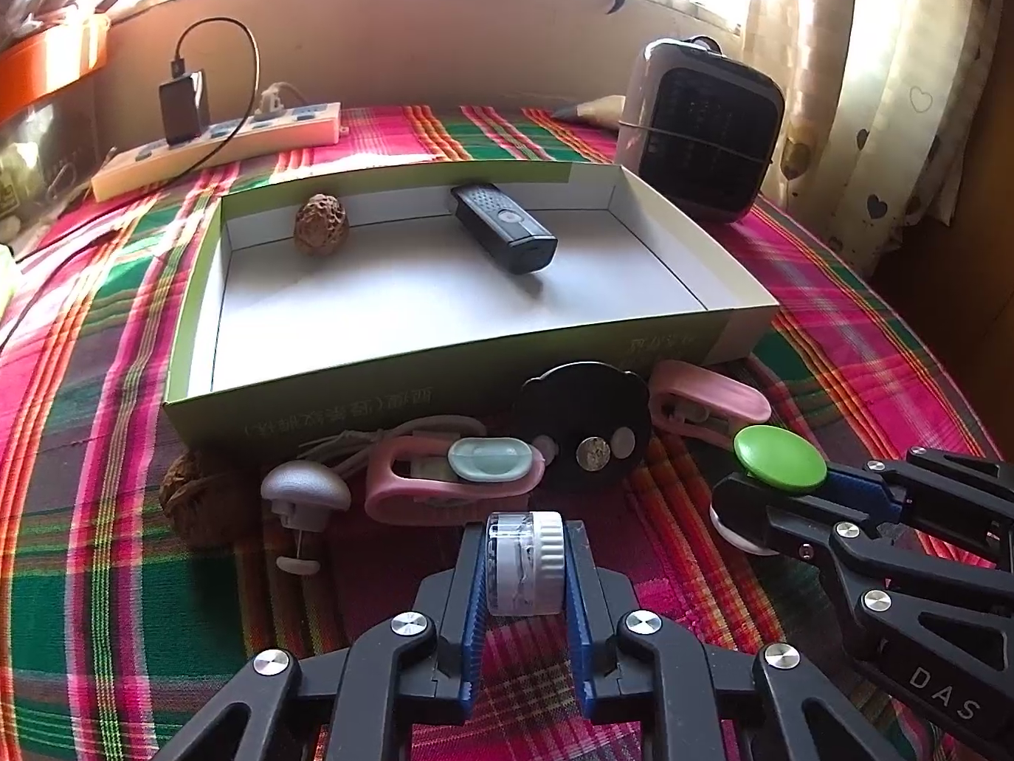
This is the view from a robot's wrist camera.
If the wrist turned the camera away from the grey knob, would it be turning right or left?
right
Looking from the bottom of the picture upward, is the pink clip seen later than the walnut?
no
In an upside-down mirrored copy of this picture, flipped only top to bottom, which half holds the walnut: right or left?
left
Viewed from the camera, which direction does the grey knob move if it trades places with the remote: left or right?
right
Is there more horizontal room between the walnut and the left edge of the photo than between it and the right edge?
no
